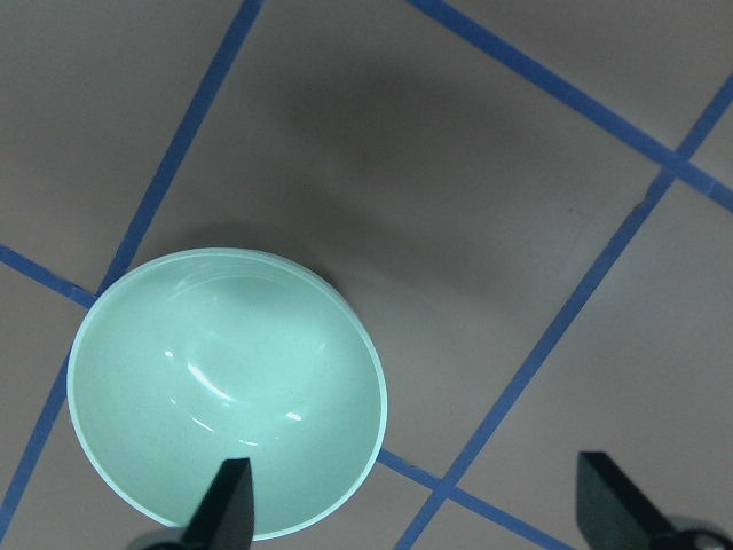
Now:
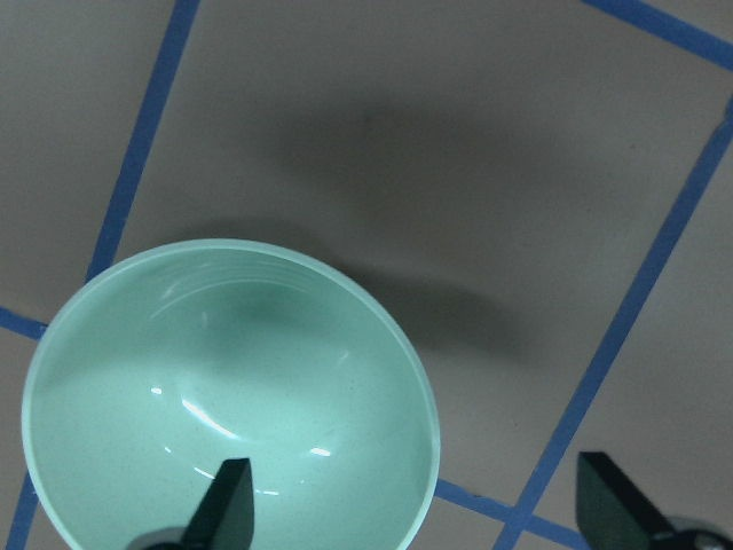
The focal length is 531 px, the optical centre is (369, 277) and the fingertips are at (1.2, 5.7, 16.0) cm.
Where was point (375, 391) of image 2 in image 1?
[341, 374]
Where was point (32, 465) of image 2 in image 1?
[72, 402]
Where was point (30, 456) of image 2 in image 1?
[71, 396]
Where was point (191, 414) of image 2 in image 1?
[192, 374]
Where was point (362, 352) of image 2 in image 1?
[336, 343]
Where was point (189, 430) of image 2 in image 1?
[189, 387]
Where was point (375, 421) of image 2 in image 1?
[338, 397]
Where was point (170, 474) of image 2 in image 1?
[170, 419]
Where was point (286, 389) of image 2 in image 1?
[271, 363]
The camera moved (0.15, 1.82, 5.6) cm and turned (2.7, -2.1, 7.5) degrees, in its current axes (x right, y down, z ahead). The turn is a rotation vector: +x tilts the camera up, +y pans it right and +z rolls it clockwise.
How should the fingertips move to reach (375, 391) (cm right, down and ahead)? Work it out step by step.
In image 1: (341, 374)
Lens distortion: small, but the point shifts too little to triangulate reliably
Depth ≈ 23.6 cm
Right of the camera = (x - centre x) · depth / focal length = (375 - 369) · 23.6 / 531 = 0.3 cm
Down from the camera = (y - centre y) · depth / focal length = (391 - 277) · 23.6 / 531 = 5.1 cm
Offset = (right, down, depth) - fingertips = (0.3, 5.1, 23.6) - (1.2, 5.7, 16.0) = (-0.9, -0.6, 7.6) cm
Between the fingers? no
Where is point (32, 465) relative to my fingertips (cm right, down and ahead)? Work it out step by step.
In image 1: (72, 402)
Lens distortion: small
Corrected for the turn = (72, 402) rotated by (-2.7, 2.1, -7.5) degrees = (113, 462)
Shift in x = 113 - 32 = 81 px
Pixels from centre = 113 - 369 = -256 px
Depth = (focal length · move right - pixels from centre · move ahead) / shift = (531 · 0.15 - (-256) · 5.6) / 81 = (79.65 - (-1433.6)) / 81 = 1513.25 / 81 = 18.7 cm
Right of the camera = (x - centre x) · depth / focal length = (32 - 369) · 18.7 / 531 = -11.9 cm
Down from the camera = (y - centre y) · depth / focal length = (465 - 277) · 18.7 / 531 = 6.6 cm
Offset = (right, down, depth) - fingertips = (-11.9, 6.6, 18.7) - (1.2, 5.7, 16.0) = (-13.1, 0.9, 2.7) cm
Between the fingers? no
